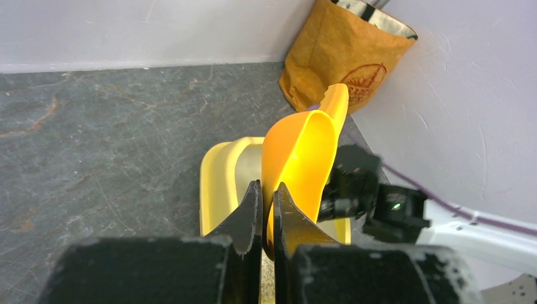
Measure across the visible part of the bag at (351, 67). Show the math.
Real size ~ 26.5 cm
Edge pixels: (297, 38), (381, 83)
Apparent size = sqrt((381 - 297)**2 + (83 - 38)**2) = 95 px
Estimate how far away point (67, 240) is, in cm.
40.4
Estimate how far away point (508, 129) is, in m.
0.65
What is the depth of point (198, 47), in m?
0.64
